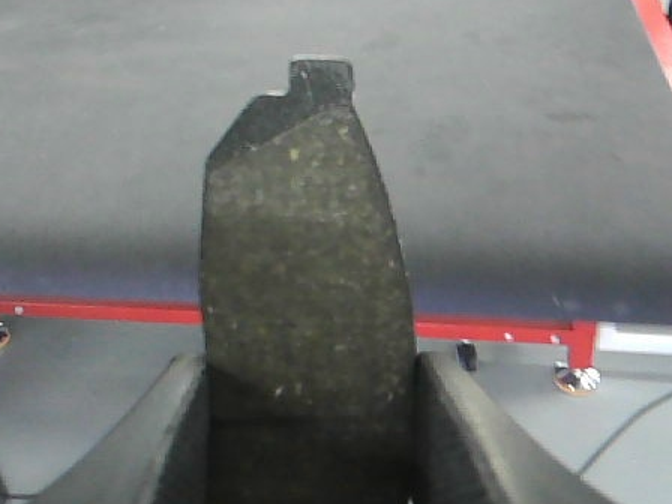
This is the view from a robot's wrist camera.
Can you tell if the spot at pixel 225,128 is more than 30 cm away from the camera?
yes

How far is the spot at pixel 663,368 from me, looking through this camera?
151.1 cm

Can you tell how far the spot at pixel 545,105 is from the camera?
72.1 cm

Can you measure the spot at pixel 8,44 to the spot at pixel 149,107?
33.8 cm

